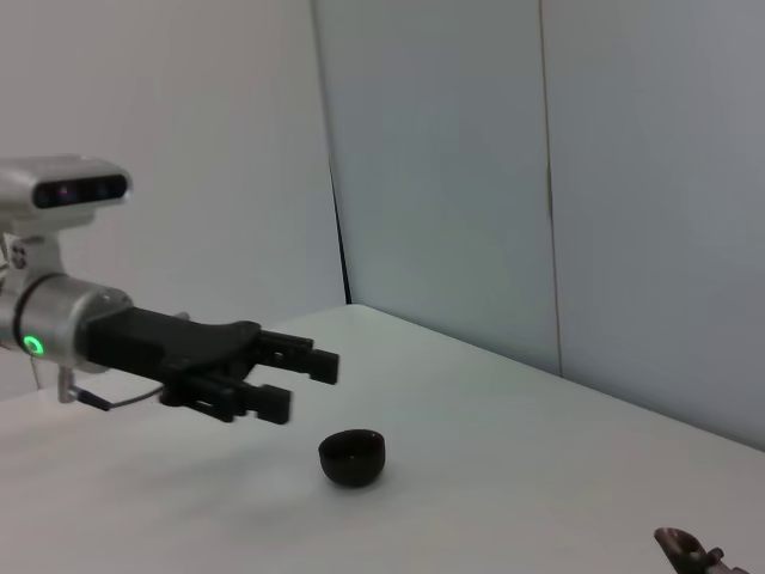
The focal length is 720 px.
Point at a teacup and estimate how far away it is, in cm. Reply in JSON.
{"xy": [353, 457], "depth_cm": 54.9}
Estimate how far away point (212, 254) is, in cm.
91.6
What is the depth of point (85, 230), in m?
0.829
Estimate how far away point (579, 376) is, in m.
0.705
